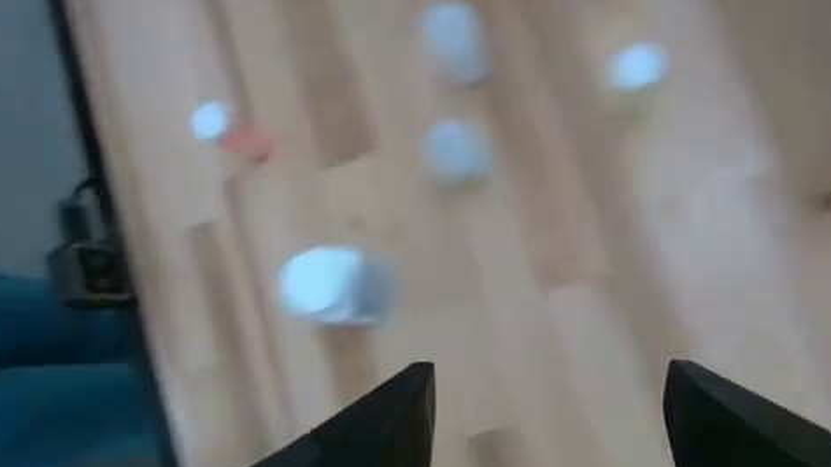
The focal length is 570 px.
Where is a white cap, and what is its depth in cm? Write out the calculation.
Position in the image: (639, 65)
Endpoints: (634, 44), (642, 88)
Size in pixels = sqrt((642 - 634)**2 + (88 - 44)**2) = 45 px
True size ~ 2.7 cm
Depth = focal length * true size / size in pixels = 570 * 2.7 / 45 = 34.2 cm
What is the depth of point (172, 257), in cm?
46.2
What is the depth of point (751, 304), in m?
0.376
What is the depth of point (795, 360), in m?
0.368
